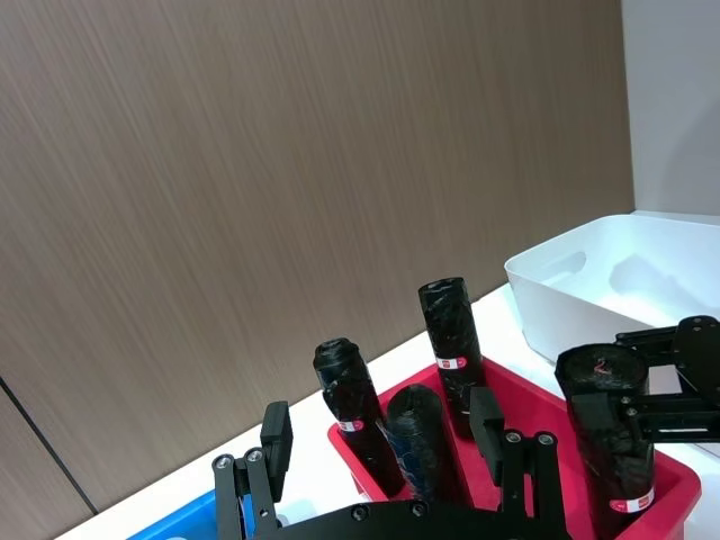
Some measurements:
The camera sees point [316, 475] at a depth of 480 millimetres.
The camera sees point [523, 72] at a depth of 683 millimetres.
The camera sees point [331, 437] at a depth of 414 millimetres.
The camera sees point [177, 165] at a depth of 492 millimetres.
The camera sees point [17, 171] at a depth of 429 millimetres.
